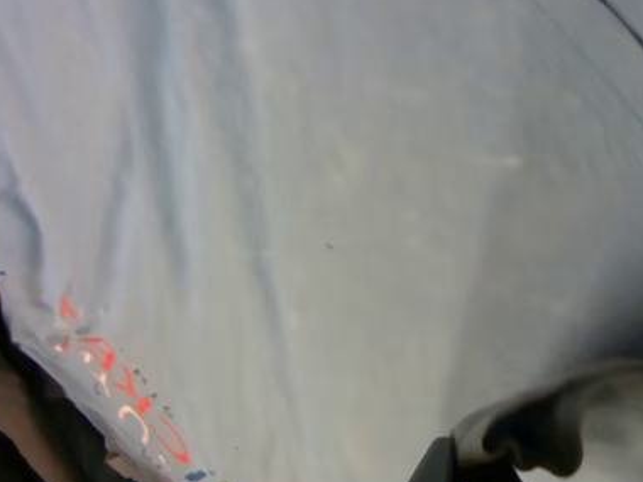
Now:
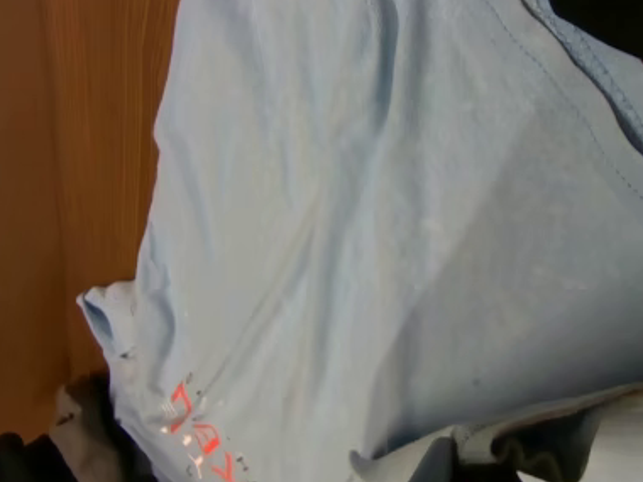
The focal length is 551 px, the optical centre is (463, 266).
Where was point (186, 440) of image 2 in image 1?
[87, 358]
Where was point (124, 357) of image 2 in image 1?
[2, 274]
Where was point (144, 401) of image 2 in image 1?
[37, 321]
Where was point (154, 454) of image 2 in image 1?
[62, 376]
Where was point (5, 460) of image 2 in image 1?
out of view
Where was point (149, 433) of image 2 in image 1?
[51, 355]
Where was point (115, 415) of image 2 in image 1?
[13, 339]
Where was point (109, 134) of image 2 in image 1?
out of view
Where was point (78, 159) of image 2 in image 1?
out of view
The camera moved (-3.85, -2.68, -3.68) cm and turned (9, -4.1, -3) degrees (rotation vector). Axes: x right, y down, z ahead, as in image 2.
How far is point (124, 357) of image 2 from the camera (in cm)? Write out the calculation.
Same point in image 1: (2, 274)
Lens distortion: too large to triangulate
Depth ≈ 55.9 cm
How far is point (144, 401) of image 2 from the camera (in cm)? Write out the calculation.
Same point in image 1: (37, 321)
Lens distortion: too large to triangulate
Depth ≈ 56.0 cm
